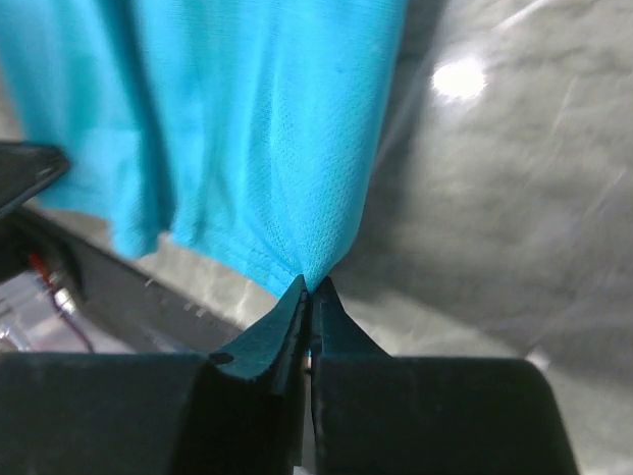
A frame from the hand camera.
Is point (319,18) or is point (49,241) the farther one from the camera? Point (49,241), I'd say.
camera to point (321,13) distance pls About 4.1 inches from the camera.
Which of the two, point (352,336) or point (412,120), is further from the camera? Point (412,120) is the more distant one.
